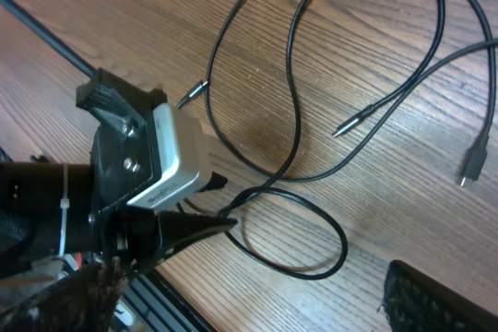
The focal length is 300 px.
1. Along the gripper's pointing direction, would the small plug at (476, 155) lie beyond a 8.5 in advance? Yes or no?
no
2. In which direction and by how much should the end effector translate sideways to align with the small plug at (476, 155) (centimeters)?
right: 16.6 cm
